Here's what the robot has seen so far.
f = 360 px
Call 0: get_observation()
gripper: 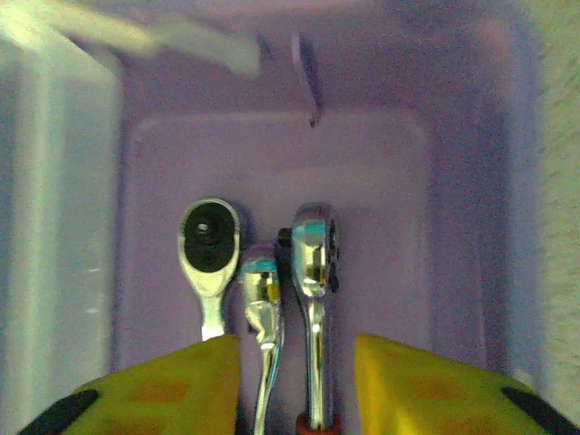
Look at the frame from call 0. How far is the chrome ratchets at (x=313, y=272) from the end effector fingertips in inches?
1.6 inches.

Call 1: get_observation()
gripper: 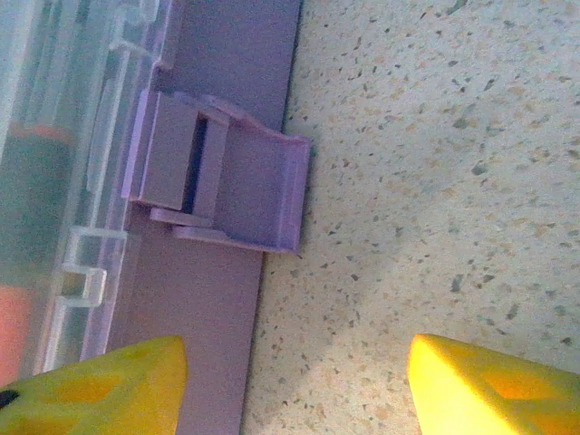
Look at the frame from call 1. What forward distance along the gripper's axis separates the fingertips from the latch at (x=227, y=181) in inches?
2.3 inches.

